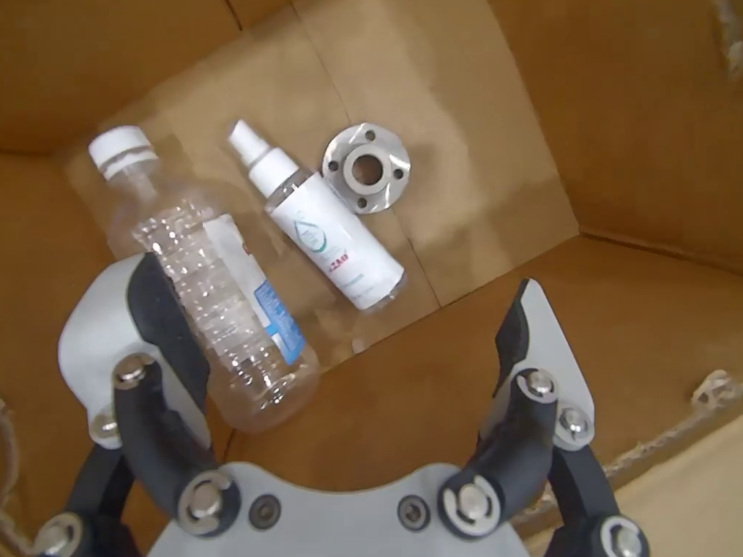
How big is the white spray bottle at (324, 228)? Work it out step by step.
Physical size ≈ 13.7 cm
Opposite edges: (234, 127), (389, 301)
Size in pixels = sqrt((389 - 234)^2 + (301 - 127)^2) = 233 px
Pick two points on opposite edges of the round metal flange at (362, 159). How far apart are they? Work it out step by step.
Physical size ≈ 5.5 cm
Opposite edges: (339, 133), (397, 198)
Size in pixels = sqrt((397 - 339)^2 + (198 - 133)^2) = 87 px
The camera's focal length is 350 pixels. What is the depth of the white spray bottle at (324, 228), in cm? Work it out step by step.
Distance = focal length * physical size / size in pixels = 350 * 13.7 / 233 = 20.6 cm
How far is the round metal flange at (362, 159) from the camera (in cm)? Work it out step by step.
Distance = focal length * physical size / size in pixels = 350 * 5.5 / 87 = 22.1 cm
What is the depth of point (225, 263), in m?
0.189
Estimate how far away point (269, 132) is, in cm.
22.5
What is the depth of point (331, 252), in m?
0.207
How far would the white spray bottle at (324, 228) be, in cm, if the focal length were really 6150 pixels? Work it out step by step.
Distance = focal length * physical size / size in pixels = 6150 * 13.7 / 233 = 361.6 cm
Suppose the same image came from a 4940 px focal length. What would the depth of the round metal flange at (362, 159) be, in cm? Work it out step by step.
Distance = focal length * physical size / size in pixels = 4940 * 5.5 / 87 = 312.3 cm
